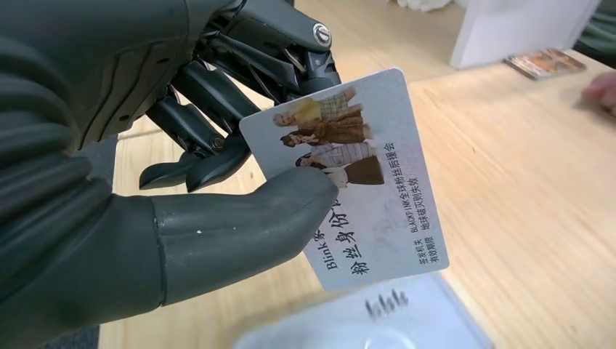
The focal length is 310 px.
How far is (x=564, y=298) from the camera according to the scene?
0.185 meters

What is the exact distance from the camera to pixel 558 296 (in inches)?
7.31

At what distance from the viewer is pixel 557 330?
0.563 feet

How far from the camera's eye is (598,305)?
0.599 feet

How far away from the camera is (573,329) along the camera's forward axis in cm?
17.2
